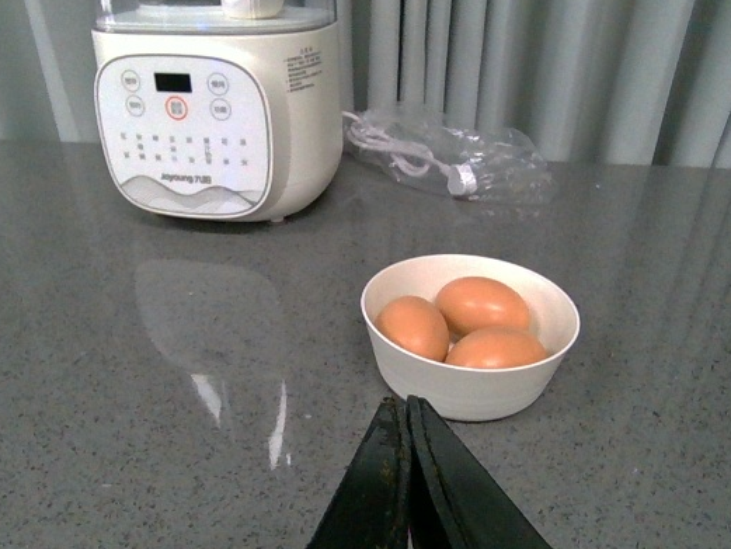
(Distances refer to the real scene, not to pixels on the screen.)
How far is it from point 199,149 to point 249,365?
0.200m

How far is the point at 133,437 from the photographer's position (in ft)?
0.918

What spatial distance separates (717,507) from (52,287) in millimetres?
437

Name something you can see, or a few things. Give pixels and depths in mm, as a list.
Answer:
- bowl (470, 391): 272 mm

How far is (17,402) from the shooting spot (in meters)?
0.300

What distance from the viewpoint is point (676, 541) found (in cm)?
23.8

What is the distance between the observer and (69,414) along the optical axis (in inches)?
11.53

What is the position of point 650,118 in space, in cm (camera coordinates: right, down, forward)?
(34.0, -18.6, 68.2)

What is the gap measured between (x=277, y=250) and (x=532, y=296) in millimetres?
223

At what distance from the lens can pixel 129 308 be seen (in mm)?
388

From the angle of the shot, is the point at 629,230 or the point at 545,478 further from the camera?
the point at 629,230

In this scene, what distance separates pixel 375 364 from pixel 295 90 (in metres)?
0.235

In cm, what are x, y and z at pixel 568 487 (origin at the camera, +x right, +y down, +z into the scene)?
(9.5, 10.0, 26.1)

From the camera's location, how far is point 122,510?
0.241 metres

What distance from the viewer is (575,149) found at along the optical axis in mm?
719

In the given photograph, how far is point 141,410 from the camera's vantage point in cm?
29.7

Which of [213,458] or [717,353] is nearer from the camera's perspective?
[213,458]

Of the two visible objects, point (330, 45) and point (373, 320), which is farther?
point (330, 45)
